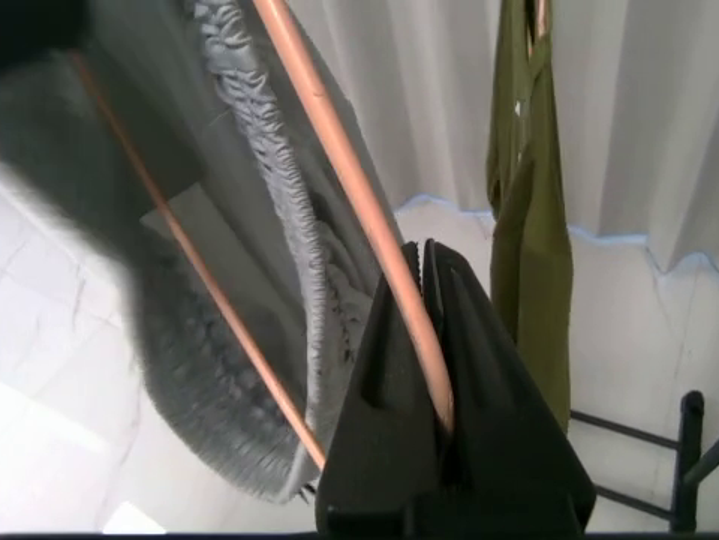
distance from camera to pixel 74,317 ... 1.67 m
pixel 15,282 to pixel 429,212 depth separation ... 0.26 m
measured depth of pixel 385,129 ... 1.43 m
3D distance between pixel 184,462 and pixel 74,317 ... 0.76 m
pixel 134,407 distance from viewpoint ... 1.37 m
